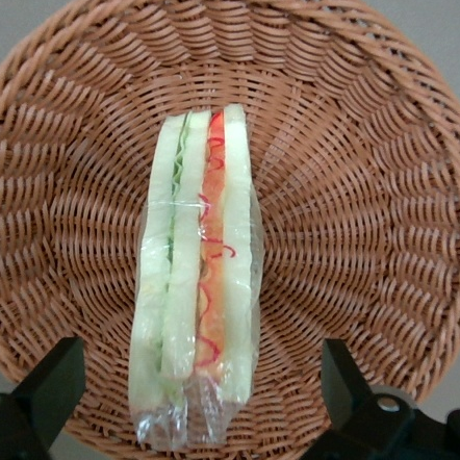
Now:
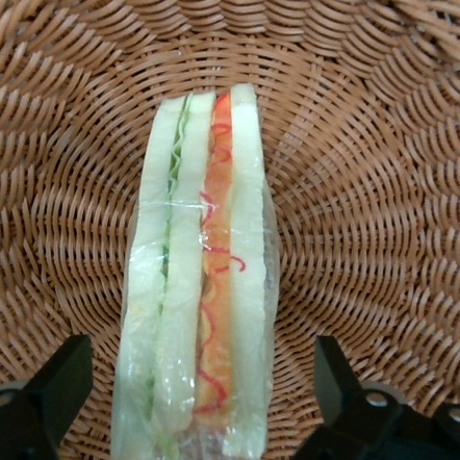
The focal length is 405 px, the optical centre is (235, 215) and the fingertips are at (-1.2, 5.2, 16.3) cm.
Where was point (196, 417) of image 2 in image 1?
[196, 369]
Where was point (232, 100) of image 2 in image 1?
[225, 118]
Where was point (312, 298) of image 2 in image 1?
[295, 287]
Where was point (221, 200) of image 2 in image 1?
[215, 200]
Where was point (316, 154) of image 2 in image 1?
[297, 163]
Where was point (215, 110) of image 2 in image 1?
[211, 126]
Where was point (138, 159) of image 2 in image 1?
[145, 167]
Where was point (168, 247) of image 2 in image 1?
[172, 238]
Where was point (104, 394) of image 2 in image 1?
[112, 375]
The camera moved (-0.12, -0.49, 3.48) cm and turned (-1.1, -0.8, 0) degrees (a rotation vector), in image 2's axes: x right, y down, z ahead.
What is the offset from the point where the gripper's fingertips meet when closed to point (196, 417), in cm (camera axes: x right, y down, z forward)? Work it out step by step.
In image 1: (196, 369)
Lens distortion: small
Without the rotation = (196, 369) rotated by (1.1, 0.8, 0) degrees = (202, 360)
Shift in y = 360 - 417 = -57 px
Pixels from centre = 360 - 215 = 145 px
Depth = (focal length * move down - pixels from centre * move ahead) / shift = (405 * (-0.49) - 145 * 3.48) / (-57) = (-198.45 - 504.6) / (-57) = -703.05 / (-57) = 12.3 cm
Right of the camera = (x - centre x) * depth / focal length = (196 - 235) * 12.3 / 405 = -1.2 cm
Down from the camera = (y - centre y) * depth / focal length = (417 - 215) * 12.3 / 405 = 6.1 cm
From the fingertips = (right, down, depth) - fingertips = (-1.2, 6.1, 12.3) - (-1.2, 5.2, 16.3) = (0.0, 0.9, -4.0) cm
If I closed now, would that point be between the fingertips? maybe
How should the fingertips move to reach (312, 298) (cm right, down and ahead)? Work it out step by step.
In image 1: (295, 287)
Lens distortion: small
Without the rotation = (295, 287) rotated by (1.1, 0.8, 0) degrees = (301, 279)
Shift in y = 279 - 298 = -19 px
Pixels from centre = 279 - 215 = 64 px
Depth = (focal length * move down - pixels from centre * move ahead) / shift = (405 * (-0.49) - 64 * 3.48) / (-19) = (-198.45 - 222.72) / (-19) = -421.17 / (-19) = 22.2 cm
Right of the camera = (x - centre x) * depth / focal length = (312 - 235) * 22.2 / 405 = 4.2 cm
Down from the camera = (y - centre y) * depth / focal length = (298 - 215) * 22.2 / 405 = 4.5 cm
From the fingertips = (right, down, depth) - fingertips = (4.2, 4.5, 22.2) - (-1.2, 5.2, 16.3) = (5.4, -0.7, 5.9) cm
If I closed now, would that point be between the fingertips? no
